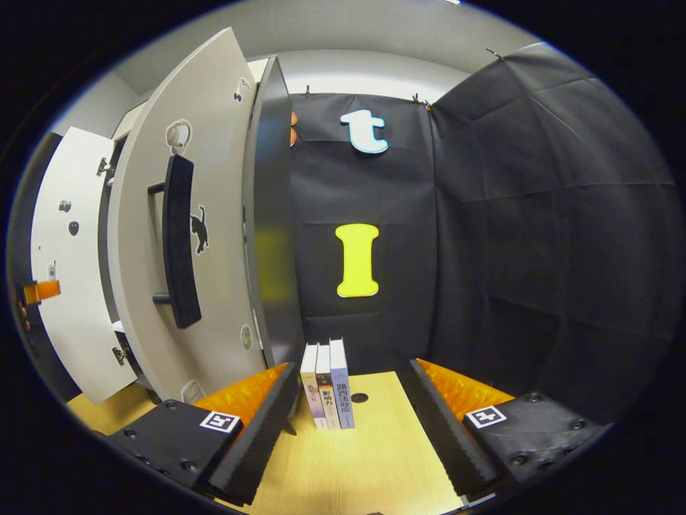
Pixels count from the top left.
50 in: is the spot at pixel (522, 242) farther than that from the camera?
no
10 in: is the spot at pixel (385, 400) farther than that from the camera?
yes
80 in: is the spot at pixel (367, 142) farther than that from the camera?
no
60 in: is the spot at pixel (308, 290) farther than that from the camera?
no
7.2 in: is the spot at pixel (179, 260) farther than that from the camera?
no
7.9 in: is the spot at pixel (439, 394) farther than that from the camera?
no
